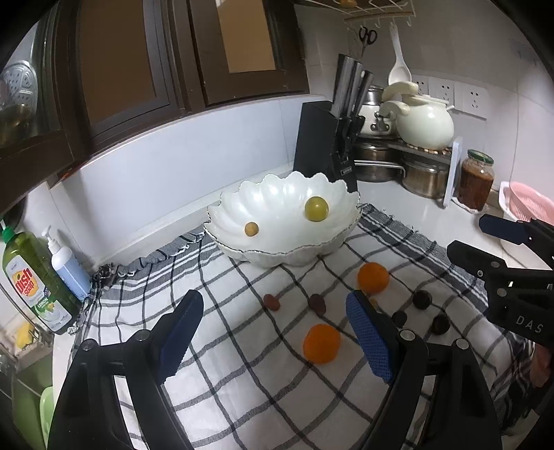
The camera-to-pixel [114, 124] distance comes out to 36.7 cm.
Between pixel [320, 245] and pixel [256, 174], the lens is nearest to pixel [320, 245].
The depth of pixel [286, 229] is 40.8 cm.
